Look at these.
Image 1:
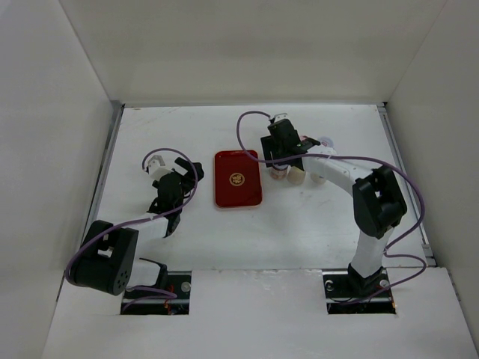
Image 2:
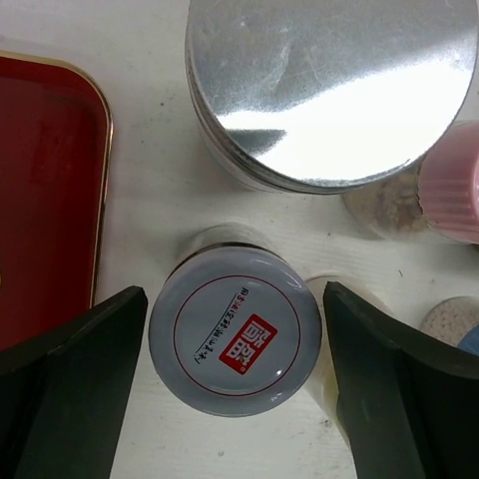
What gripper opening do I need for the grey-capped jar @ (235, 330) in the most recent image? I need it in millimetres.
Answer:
approximately 60 millimeters
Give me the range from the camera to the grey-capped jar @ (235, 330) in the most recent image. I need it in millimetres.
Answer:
approximately 136 millimeters
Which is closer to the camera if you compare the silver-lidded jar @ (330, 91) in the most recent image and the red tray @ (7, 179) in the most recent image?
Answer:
the silver-lidded jar
